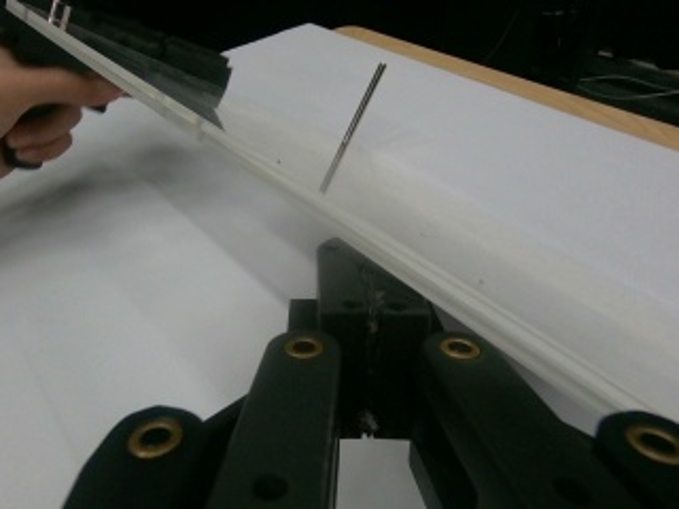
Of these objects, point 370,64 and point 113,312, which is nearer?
point 113,312

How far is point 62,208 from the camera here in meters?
0.33

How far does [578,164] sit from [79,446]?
37.4 cm

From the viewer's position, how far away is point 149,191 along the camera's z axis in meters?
0.34

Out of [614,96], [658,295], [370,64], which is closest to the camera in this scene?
[658,295]

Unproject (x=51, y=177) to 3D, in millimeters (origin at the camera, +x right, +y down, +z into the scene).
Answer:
(-232, -63, 355)

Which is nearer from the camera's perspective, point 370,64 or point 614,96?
point 370,64

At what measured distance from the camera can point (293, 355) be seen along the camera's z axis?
71 mm

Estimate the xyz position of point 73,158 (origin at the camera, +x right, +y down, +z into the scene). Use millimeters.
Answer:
(-226, -82, 374)

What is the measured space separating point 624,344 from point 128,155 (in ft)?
1.22

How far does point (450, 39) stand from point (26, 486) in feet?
5.47

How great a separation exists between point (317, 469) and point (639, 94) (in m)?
2.13

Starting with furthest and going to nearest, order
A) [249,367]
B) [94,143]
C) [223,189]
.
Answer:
[94,143]
[223,189]
[249,367]

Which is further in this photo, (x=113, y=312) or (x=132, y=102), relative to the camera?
(x=132, y=102)

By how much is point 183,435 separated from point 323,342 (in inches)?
1.03

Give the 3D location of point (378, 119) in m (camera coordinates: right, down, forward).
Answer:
(0.035, -0.121, 0.417)

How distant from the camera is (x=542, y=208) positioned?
1.066ft

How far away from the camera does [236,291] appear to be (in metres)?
0.27

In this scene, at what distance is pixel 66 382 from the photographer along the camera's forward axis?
22.6 centimetres

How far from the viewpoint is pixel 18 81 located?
0.771ft

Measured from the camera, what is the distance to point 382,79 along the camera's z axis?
47.6cm

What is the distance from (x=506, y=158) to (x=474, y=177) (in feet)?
0.13

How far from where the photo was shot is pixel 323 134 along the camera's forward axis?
15.66 inches
